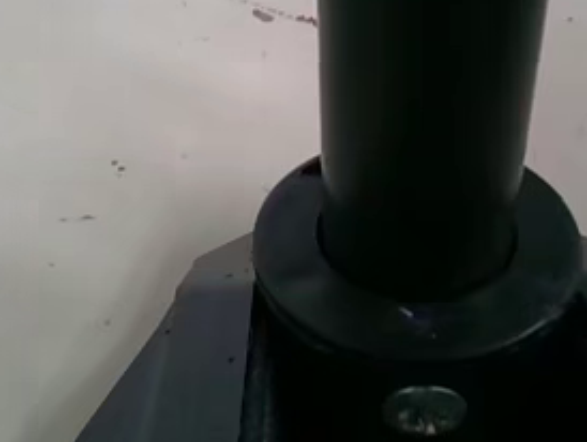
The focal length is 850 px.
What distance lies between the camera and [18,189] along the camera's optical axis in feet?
0.400

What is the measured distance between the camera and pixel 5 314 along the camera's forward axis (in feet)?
0.358

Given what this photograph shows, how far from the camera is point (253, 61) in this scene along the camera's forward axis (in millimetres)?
141

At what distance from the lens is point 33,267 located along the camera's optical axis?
0.113 m

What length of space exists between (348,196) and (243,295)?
0.045 ft

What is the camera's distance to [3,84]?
0.136 meters

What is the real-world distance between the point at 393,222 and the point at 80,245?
0.061m

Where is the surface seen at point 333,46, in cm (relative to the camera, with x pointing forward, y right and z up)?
(6.3, 0.3, 1.3)

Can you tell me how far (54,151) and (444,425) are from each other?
79 millimetres

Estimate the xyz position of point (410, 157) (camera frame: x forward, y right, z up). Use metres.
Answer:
(0.064, 0.009, 0.005)

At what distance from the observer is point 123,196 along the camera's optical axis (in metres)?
0.121

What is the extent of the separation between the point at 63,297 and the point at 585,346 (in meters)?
0.068

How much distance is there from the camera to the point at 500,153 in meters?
0.065

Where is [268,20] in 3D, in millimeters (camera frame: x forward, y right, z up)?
(148, -4, 36)

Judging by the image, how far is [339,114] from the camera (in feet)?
0.216

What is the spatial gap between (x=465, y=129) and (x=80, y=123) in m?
0.083

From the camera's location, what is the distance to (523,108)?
6.5 centimetres
